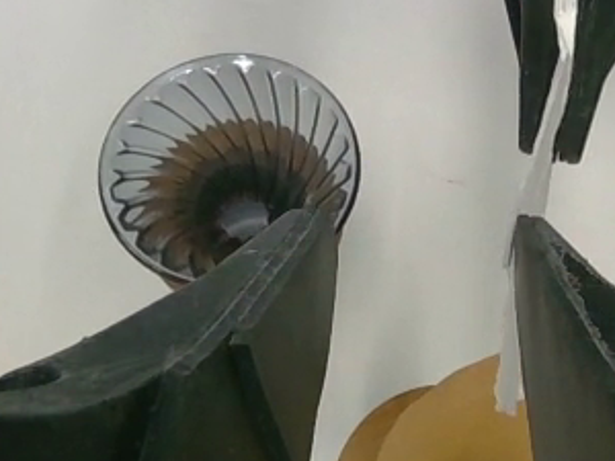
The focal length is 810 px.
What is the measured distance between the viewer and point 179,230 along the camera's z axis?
1.270ft

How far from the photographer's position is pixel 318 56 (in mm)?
596

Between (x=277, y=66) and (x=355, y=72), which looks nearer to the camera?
(x=277, y=66)

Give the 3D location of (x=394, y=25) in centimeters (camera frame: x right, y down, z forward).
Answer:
(6.6, -15.7, 60.4)

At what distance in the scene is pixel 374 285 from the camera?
0.540 metres

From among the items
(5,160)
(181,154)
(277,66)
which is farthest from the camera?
(5,160)

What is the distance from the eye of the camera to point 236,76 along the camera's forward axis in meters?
0.376

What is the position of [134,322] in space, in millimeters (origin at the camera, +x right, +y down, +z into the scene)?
(-19, 10, 97)

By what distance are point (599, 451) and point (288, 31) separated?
0.570m

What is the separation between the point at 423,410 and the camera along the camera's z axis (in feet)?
0.932

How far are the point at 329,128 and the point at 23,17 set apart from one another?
0.338m

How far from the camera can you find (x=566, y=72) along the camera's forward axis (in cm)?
19.3

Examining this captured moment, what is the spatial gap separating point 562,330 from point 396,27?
541 mm

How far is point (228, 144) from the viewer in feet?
1.331

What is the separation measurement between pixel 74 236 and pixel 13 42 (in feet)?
0.518

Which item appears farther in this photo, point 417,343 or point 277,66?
point 417,343

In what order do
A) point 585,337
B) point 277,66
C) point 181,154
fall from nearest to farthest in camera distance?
point 585,337 → point 277,66 → point 181,154

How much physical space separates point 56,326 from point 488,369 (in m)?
0.326

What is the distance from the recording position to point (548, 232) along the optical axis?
12.4cm

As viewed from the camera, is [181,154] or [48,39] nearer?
[181,154]

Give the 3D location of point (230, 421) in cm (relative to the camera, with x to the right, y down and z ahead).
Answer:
(-0.7, 1.9, 8.6)

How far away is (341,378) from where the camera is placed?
0.521 m

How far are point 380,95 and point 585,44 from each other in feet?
1.307
